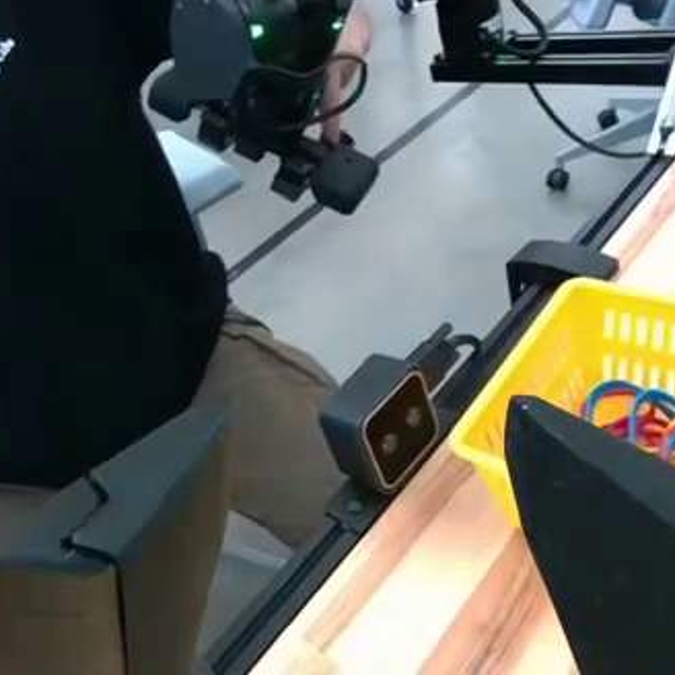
**Current distance from fingertips to the dark jacket? (Unit: inches) A rough figure will do. Leave out the unit.**
16

